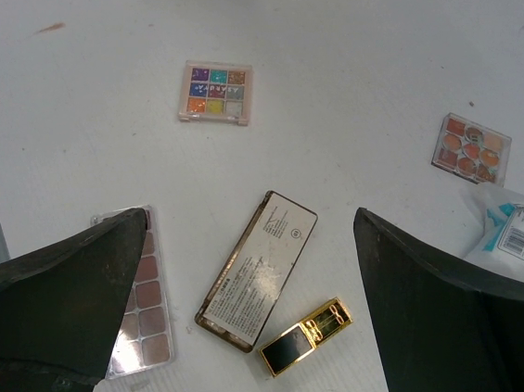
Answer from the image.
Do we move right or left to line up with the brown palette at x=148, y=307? Left
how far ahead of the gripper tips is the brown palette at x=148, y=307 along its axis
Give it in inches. 0.8 in
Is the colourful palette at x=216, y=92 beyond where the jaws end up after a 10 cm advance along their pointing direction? Yep
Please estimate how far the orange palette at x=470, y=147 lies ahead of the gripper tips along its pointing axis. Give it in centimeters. 18.3 cm
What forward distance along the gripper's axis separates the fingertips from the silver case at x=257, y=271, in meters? 0.050 m
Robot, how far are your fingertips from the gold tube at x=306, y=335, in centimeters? 16.5 cm
